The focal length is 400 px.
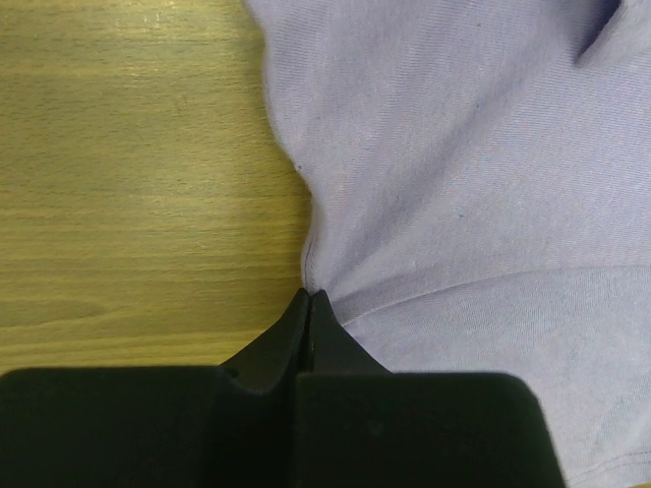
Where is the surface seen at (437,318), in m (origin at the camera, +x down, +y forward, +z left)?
(0.028, 0.162, -0.045)

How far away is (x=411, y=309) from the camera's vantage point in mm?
159

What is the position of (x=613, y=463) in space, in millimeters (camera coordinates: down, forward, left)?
(113, 207, -150)

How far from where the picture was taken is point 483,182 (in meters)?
0.137

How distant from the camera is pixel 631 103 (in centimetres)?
12.7

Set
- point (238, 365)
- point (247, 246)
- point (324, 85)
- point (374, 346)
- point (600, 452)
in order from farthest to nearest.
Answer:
point (600, 452) → point (374, 346) → point (247, 246) → point (324, 85) → point (238, 365)

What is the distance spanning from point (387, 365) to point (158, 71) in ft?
0.454

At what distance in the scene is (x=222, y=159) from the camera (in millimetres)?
127

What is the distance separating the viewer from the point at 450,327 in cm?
16.4

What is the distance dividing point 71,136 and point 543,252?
168 millimetres

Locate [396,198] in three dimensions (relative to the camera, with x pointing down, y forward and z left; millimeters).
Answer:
(-17, 137, -23)

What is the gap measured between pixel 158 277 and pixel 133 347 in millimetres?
36

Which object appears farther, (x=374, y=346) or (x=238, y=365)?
(x=374, y=346)

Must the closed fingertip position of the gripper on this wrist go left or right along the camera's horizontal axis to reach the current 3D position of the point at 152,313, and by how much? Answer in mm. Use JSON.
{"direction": "left", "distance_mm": 61}

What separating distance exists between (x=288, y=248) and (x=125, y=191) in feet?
0.187

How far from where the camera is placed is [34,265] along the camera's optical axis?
0.139 meters

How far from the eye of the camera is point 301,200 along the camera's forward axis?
0.135 m

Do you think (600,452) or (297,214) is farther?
(600,452)

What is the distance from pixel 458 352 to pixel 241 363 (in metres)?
0.118

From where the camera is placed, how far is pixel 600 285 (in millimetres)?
159

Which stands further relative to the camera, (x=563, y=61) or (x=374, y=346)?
(x=374, y=346)

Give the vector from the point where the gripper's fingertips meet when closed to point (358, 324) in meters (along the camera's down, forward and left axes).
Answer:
(0.012, 0.011, -0.019)

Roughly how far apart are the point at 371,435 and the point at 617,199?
155 millimetres

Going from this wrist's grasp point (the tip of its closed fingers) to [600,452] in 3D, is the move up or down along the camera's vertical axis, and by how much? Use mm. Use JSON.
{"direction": "down", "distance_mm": 87}

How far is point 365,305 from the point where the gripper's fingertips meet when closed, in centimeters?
2.2

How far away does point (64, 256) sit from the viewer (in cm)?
13.9

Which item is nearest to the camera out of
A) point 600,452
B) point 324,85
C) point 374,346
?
point 324,85
